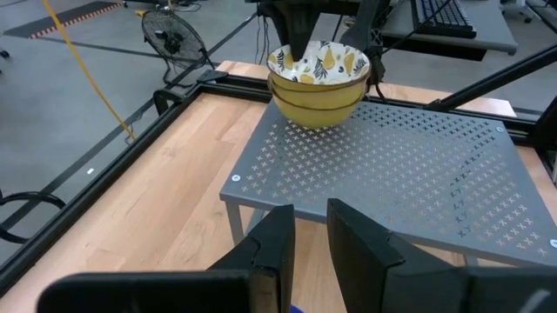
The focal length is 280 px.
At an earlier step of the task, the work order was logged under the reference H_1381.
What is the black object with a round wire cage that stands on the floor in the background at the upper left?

It is an electric fan.

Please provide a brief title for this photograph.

Patterned Bowl on a Perforated Stand

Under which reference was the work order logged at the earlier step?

H_1381

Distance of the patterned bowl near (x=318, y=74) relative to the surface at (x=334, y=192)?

17.4 cm

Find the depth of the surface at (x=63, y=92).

237.4 cm

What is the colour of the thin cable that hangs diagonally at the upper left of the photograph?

Yellow

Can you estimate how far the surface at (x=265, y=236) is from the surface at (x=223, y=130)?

52.9 cm

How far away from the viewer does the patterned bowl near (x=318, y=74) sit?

37.9 cm

